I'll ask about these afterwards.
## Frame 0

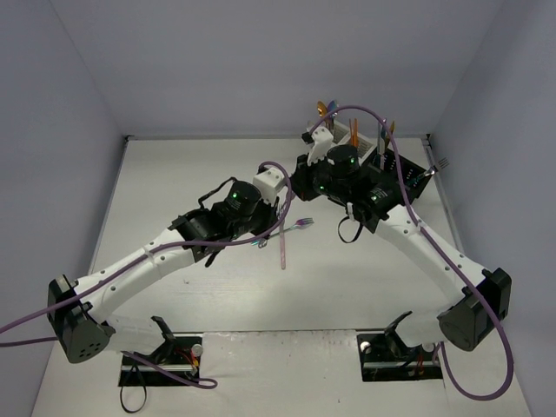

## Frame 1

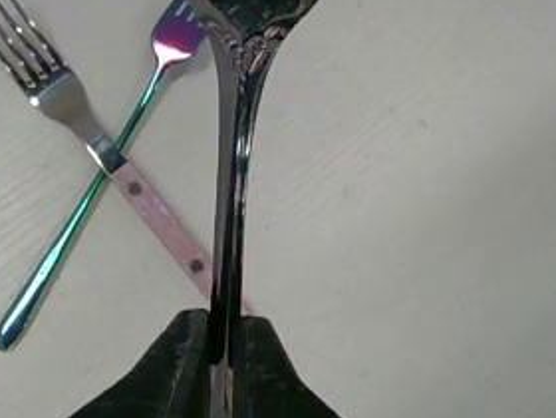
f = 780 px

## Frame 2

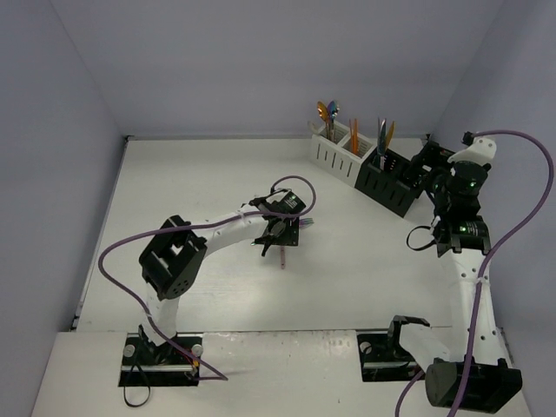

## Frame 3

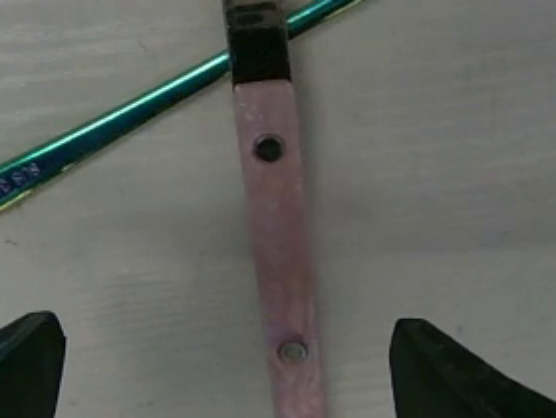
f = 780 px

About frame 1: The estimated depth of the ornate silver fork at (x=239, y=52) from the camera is one hundred twenty-two millimetres.
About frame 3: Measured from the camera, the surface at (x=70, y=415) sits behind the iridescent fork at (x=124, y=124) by twenty-six millimetres.
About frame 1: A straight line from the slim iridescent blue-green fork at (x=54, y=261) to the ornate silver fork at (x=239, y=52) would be two hundred fifty-seven millimetres long.
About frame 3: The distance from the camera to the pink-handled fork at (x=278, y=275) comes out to one hundred sixty-one millimetres.
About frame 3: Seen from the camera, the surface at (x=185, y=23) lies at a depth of one hundred forty-seven millimetres.
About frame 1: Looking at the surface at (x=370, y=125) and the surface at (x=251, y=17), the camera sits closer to the surface at (x=251, y=17).
